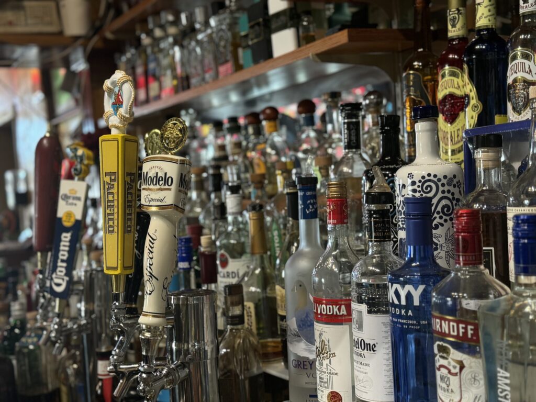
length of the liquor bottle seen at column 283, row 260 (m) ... 0.34
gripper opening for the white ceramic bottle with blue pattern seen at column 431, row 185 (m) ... 0.09
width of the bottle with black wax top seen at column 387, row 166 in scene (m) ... 0.07
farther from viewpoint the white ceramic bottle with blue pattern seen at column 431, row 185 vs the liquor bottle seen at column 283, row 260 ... liquor bottle
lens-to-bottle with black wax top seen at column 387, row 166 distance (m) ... 1.47
